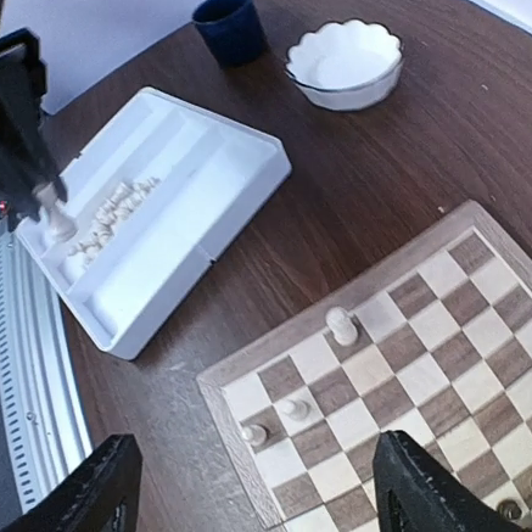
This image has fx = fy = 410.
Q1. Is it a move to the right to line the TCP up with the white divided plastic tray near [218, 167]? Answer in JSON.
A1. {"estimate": false}

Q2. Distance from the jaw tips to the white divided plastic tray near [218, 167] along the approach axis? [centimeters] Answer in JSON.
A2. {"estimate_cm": 40.3}

